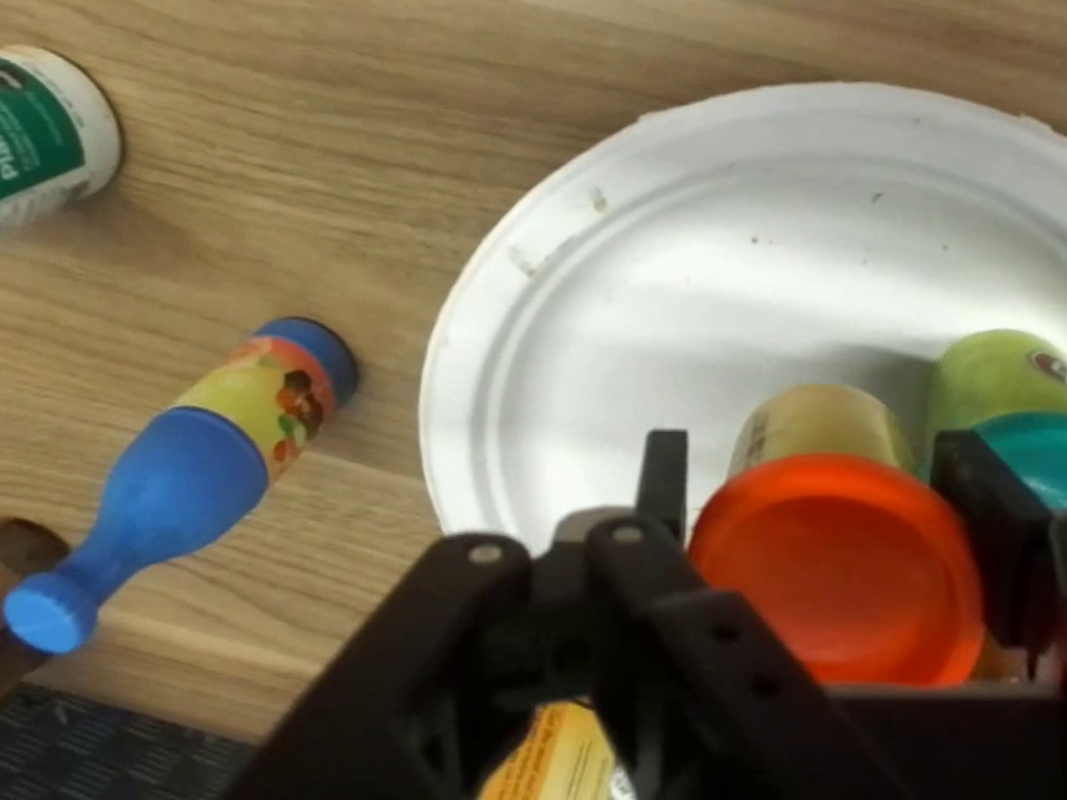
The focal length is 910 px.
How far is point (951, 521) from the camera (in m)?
0.142
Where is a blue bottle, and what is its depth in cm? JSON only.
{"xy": [201, 463], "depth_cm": 21.5}
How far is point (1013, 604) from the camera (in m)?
0.136
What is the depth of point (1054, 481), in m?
0.186
